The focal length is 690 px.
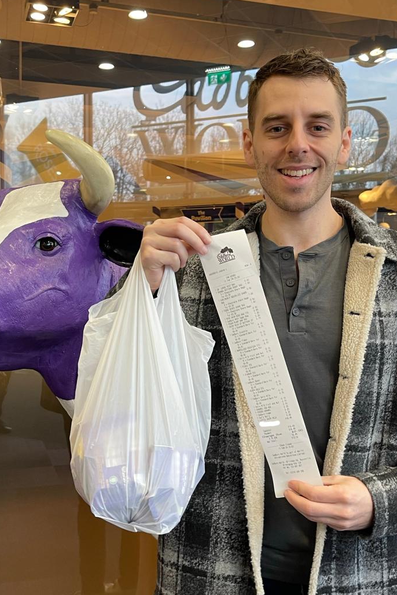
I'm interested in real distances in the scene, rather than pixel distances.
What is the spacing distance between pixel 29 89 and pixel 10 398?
888mm

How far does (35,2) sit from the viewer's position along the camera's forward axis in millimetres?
2017

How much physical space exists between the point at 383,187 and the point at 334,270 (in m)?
1.39

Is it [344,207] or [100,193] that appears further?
[100,193]

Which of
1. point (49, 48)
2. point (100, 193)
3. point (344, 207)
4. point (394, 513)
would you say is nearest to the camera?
point (394, 513)

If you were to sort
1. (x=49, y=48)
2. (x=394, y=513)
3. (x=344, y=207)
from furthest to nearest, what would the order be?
(x=49, y=48)
(x=344, y=207)
(x=394, y=513)

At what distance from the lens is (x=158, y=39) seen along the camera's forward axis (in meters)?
2.13

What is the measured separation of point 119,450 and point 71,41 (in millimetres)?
1445

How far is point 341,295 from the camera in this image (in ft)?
3.55

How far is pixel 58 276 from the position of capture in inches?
59.8

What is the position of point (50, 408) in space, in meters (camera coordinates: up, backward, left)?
(-0.33, -2.04, 0.44)

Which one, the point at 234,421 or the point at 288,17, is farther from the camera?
the point at 288,17

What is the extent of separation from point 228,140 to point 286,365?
4.28 feet

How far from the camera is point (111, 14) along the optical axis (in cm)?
208

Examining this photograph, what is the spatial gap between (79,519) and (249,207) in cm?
110

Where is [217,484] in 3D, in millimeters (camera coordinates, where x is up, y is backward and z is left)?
(-297, -1084, -31)

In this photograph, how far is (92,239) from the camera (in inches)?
62.3

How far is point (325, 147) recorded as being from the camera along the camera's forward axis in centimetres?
105

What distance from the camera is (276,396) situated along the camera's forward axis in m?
1.01

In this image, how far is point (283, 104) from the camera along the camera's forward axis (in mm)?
1051

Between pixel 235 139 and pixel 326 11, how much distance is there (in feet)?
1.81

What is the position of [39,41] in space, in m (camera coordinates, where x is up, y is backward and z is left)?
(0.73, -2.01, 0.45)
